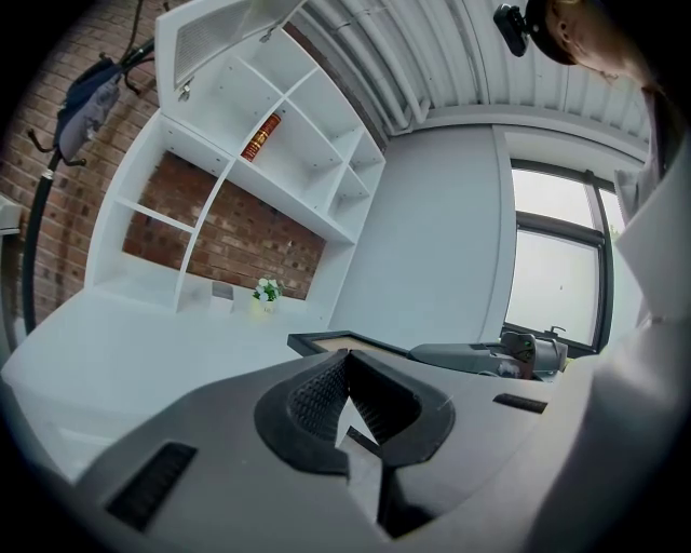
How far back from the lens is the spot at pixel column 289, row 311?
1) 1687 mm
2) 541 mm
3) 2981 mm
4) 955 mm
4) 955 mm
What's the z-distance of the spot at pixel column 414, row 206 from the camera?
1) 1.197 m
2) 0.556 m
1) 1.197 m
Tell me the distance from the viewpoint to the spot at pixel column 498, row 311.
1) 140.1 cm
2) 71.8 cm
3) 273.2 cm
2) 71.8 cm
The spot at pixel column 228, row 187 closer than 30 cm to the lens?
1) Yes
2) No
2) No
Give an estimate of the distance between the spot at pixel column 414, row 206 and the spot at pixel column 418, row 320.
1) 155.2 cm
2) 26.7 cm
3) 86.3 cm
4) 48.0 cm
3) 86.3 cm
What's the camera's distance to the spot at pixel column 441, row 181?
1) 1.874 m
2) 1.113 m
2) 1.113 m
